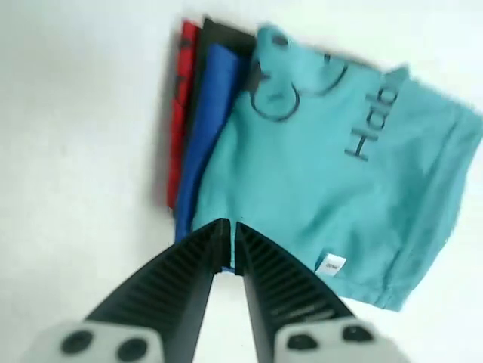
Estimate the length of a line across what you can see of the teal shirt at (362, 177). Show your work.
Real size ~ 16.8 cm
Edge pixels: (225, 125), (457, 213)
Apparent size = sqrt((457 - 225)**2 + (213 - 125)**2) = 248 px
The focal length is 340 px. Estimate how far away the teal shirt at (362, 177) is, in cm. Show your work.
Distance = focal length * real size / apparent size = 340 * 16.8 / 248 = 23.0 cm
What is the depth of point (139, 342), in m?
0.07
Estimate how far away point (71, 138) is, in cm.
24.5
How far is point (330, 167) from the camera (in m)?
0.21
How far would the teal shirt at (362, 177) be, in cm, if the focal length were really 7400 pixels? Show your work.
Distance = focal length * real size / apparent size = 7400 * 16.8 / 248 = 501.3 cm
